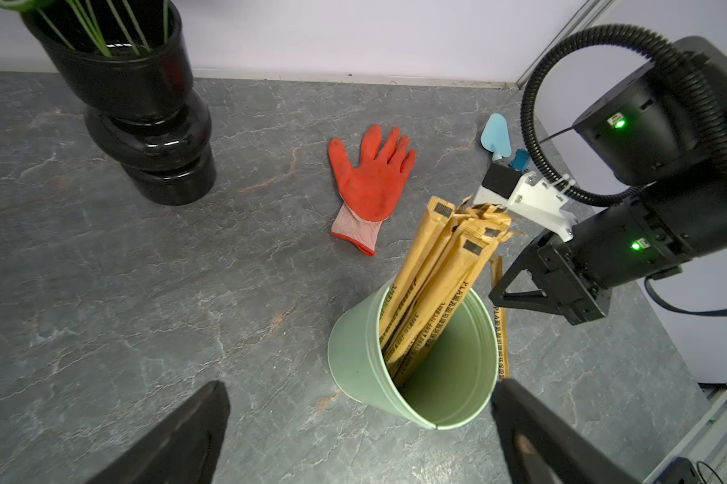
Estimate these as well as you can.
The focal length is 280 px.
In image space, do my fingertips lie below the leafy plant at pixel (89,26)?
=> yes
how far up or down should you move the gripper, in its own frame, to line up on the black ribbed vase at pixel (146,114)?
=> up by 7.3 centimeters
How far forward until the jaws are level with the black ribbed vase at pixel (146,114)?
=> ~18.0 centimeters
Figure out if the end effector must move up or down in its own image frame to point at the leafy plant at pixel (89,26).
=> up
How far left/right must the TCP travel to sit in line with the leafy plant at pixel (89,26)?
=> left by 19.0 centimeters
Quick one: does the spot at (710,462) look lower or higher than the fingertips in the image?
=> lower
